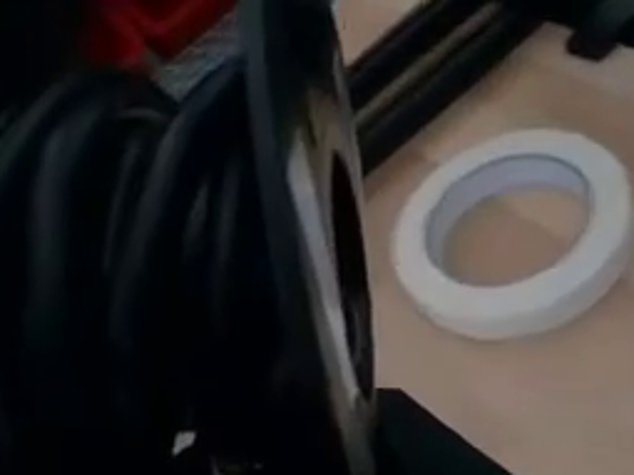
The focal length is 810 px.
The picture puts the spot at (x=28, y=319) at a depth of 9cm.
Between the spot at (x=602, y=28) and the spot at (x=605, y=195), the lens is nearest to the spot at (x=605, y=195).
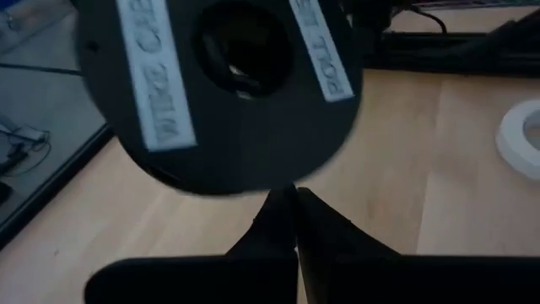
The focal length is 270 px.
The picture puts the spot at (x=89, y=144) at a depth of 45cm.
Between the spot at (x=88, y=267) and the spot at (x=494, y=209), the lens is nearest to the spot at (x=494, y=209).
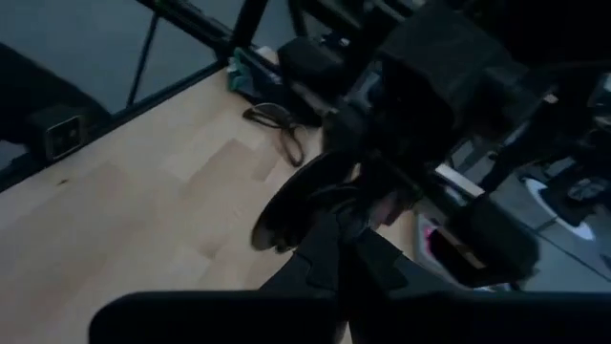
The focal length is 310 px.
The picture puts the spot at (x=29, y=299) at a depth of 25cm.
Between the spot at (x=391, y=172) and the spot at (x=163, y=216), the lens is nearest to the spot at (x=391, y=172).
